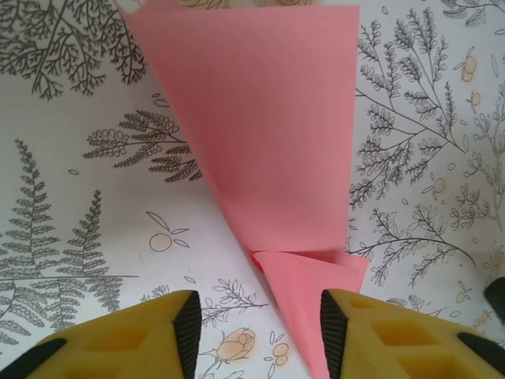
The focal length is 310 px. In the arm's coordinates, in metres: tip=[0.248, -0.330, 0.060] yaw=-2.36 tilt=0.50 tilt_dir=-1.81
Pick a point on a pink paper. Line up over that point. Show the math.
Pink paper: at (256, 82)
Where the gripper would land: (216, 251)
Gap right in the picture ≈ 0.019 m
Gap up in the picture ≈ 0.070 m
Picture right, in the arm's axes = (cos(yaw), sin(yaw)) = (cos(-2.36), sin(-2.36)) = (-0.710, -0.704)
Picture up, in the arm's axes = (-sin(yaw), cos(yaw)) = (0.704, -0.710)
Move = gap right * picture right + gap up * picture up = 0.019 * (-0.710, -0.704) + 0.070 * (0.704, -0.710) = (0.036, -0.063) m
New position = tip + move = (0.248, -0.330) + (0.036, -0.063) = (0.284, -0.393) m
Length of the move = sqrt(0.036^2 + (-0.063)^2) = 0.073 m
Lined up before the move (within 0.02 m)? 0.073 >= 0.02, so no
